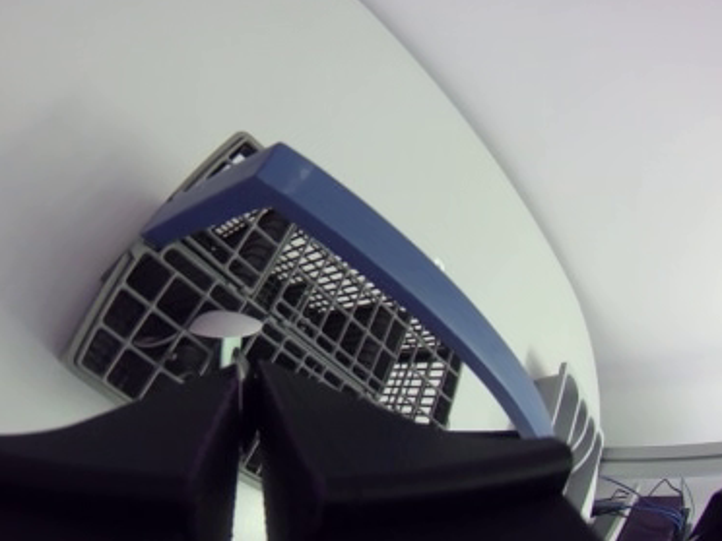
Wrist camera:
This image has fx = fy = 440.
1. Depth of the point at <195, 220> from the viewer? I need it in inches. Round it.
Depth: 6 in.
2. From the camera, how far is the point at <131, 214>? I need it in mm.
It's 281 mm away.
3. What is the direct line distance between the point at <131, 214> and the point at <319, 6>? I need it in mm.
About 368 mm.
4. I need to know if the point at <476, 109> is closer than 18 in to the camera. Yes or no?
No.
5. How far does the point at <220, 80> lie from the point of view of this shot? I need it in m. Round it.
That's 0.36 m.
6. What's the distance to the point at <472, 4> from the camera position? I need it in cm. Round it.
The point at <472, 4> sits about 51 cm away.
